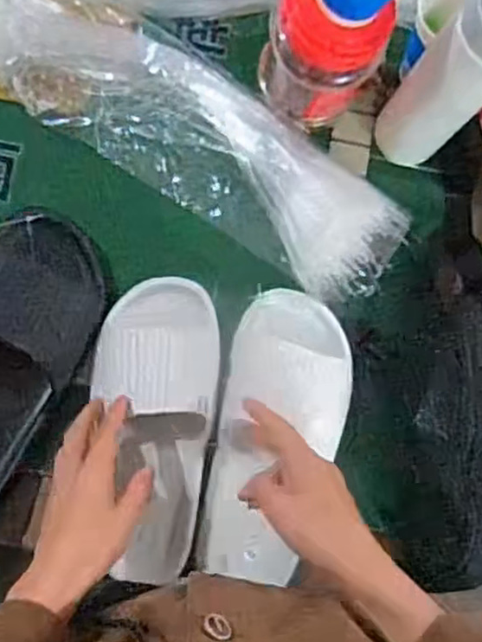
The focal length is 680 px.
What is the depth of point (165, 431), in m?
0.56
